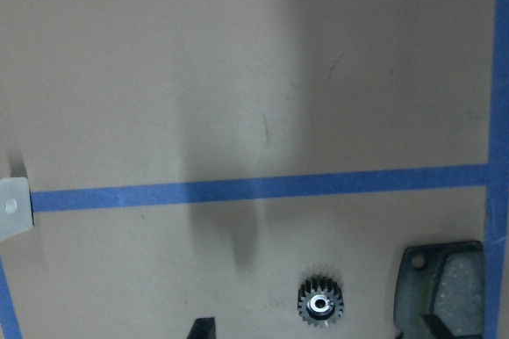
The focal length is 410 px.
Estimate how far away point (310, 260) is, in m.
0.197
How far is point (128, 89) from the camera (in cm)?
17.8
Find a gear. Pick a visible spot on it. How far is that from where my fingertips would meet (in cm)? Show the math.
Where the fingertips would meet: pixel (314, 332), depth: about 16.0 cm
Gear: pixel (320, 299), depth: about 19.6 cm
Forward = object depth - fingertip depth = 19.6 - 16.0 = 3.6 cm
Right of the fingertips: about 0.6 cm
Down from the fingertips: about -0.3 cm
Straight-line distance = sqrt(forward^2 + right^2 + down^2) = sqrt(3.6^2 + 0.6^2 + (-0.3)^2) = 3.7 cm
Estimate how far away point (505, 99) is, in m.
0.173
